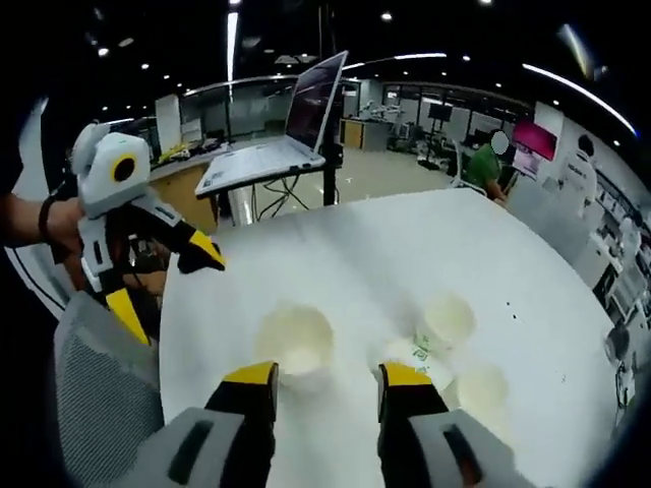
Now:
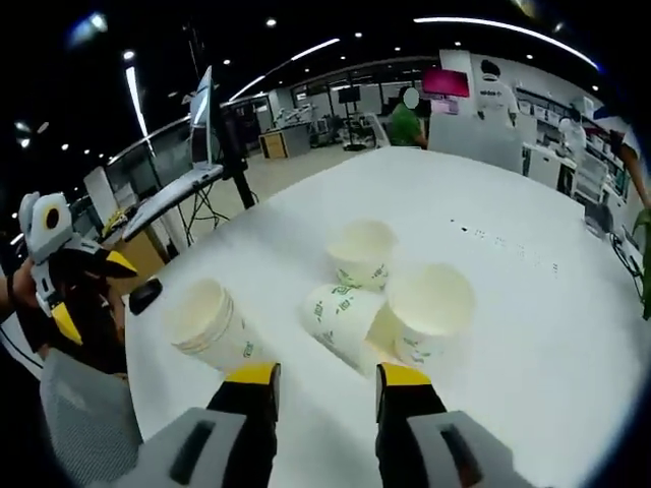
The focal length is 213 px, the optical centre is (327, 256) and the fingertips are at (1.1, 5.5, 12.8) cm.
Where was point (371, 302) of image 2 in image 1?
[442, 376]
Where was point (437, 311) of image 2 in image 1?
[482, 401]
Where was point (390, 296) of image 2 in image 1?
[455, 375]
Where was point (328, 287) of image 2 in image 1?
[408, 344]
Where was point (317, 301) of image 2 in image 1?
[399, 356]
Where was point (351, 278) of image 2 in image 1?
[428, 344]
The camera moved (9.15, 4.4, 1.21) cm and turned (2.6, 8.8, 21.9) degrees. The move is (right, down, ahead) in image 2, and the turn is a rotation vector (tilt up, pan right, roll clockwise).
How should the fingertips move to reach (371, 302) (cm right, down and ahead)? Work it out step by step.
Same point in image 1: (442, 376)
Lens distortion: too large to triangulate
Depth by eye ≈ 17.1 cm
Right of the camera ≈ 3.7 cm
Down from the camera ≈ 3.8 cm
From the fingertips = (right, down, depth) − fingertips = (3.7, 3.8, 17.1) − (1.1, 5.5, 12.8) = (2.6, -1.7, 4.3) cm
If I closed now, would that point be between the fingertips? no
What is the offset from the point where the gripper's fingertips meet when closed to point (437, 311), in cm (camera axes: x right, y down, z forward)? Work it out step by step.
Same point in image 1: (482, 401)
Lens distortion: too large to triangulate
Depth by eye ≈ 13.4 cm
Right of the camera ≈ 7.9 cm
Down from the camera ≈ 3.9 cm
From the fingertips = (right, down, depth) − fingertips = (7.9, 3.9, 13.4) − (1.1, 5.5, 12.8) = (6.8, -1.6, 0.6) cm
If I closed now, would that point be between the fingertips? no
